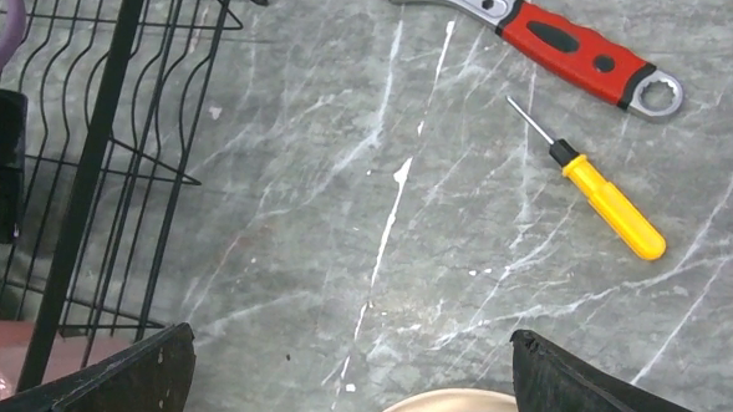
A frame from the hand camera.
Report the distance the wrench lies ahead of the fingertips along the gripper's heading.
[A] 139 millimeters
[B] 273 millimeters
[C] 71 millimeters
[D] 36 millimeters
B

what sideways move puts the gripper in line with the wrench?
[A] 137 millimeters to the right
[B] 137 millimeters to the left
A

